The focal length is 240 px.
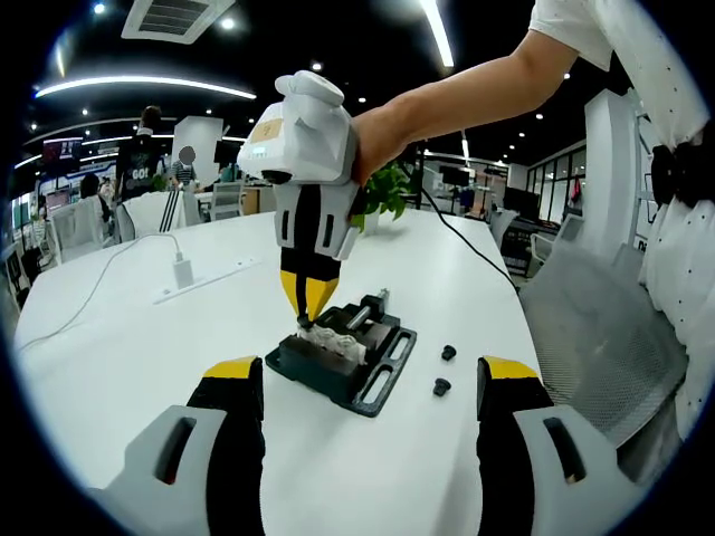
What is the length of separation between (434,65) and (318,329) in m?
3.980

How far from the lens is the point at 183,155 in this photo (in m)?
2.994

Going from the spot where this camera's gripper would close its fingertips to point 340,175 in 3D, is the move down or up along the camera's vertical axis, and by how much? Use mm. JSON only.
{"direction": "up", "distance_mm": 119}

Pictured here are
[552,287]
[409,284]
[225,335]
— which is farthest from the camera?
[409,284]

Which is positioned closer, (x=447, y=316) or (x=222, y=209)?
(x=447, y=316)

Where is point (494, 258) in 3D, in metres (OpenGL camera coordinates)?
(0.442, 0.007, -0.730)

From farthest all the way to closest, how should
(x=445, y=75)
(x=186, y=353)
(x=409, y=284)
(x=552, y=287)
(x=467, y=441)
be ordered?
(x=445, y=75), (x=409, y=284), (x=552, y=287), (x=186, y=353), (x=467, y=441)

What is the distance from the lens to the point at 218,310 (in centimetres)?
31.1

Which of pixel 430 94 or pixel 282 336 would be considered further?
pixel 282 336

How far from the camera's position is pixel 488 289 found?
48.3 cm

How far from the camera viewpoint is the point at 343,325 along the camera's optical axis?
0.882ft

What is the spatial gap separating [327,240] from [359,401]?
0.150 metres

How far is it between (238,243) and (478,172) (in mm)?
6500

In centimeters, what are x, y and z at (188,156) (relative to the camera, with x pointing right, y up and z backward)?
(-321.4, 187.3, -307.1)

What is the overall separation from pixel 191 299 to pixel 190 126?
21.146 ft

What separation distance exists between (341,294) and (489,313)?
274 mm

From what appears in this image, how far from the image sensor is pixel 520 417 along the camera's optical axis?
0.165ft

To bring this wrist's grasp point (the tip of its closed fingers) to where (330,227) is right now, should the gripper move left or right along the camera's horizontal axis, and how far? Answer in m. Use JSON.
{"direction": "left", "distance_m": 0.033}

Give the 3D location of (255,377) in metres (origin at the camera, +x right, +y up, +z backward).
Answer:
(-0.049, -0.052, -0.087)

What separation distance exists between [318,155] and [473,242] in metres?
0.906

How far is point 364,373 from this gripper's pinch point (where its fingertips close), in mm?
117

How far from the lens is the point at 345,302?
391 mm

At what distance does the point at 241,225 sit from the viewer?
923 mm

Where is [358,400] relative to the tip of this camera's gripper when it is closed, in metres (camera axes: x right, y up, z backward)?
(-0.011, -0.073, -0.078)

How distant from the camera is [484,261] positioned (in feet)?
2.276

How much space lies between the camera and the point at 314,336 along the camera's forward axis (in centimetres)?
21.7

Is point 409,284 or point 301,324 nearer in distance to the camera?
point 301,324
